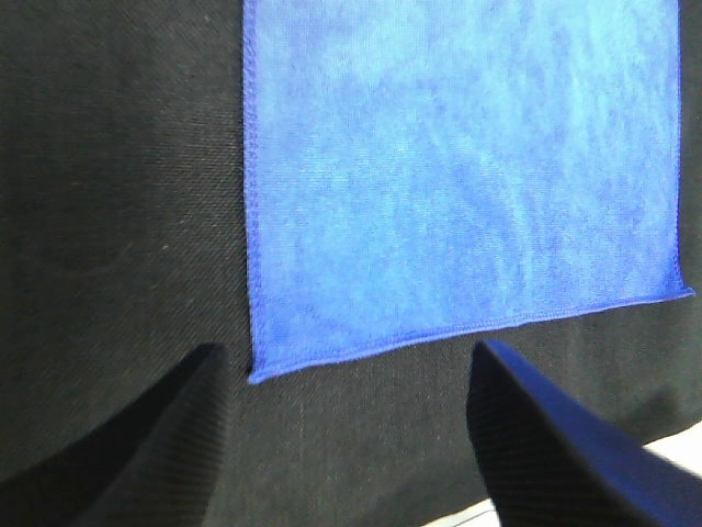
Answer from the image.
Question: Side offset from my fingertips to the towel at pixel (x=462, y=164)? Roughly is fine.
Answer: My estimate is 6 cm to the right.

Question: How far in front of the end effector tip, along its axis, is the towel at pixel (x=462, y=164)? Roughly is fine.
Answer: Roughly 18 cm ahead of the tips.

